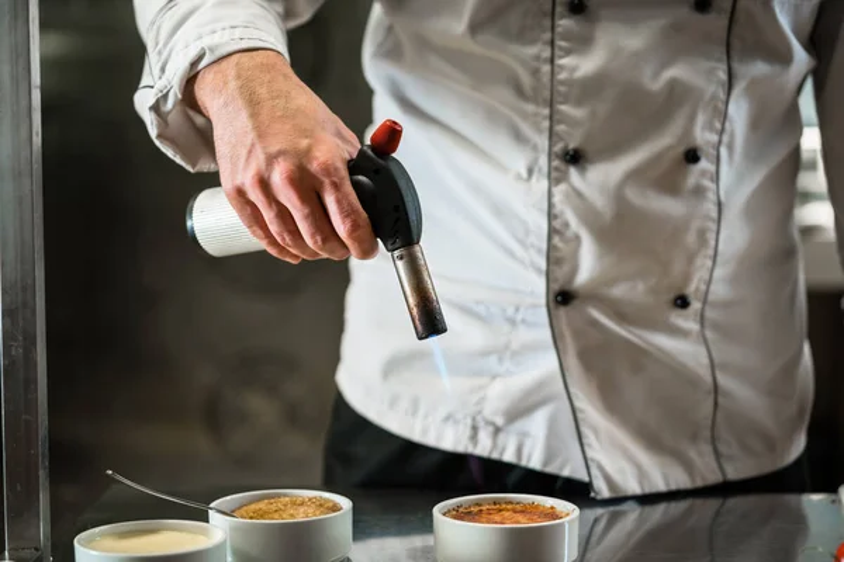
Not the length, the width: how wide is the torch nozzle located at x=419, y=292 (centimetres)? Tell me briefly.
About 1.8 cm across.
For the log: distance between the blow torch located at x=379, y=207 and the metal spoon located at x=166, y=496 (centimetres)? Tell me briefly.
Somewhere around 25.0 cm.
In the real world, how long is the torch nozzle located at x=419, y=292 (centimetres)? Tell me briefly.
5.5 cm, roughly.
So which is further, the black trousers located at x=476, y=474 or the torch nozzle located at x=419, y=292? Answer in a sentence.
The more distant is the black trousers.
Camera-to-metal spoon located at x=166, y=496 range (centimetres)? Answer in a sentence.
I'd say 116.3 cm.
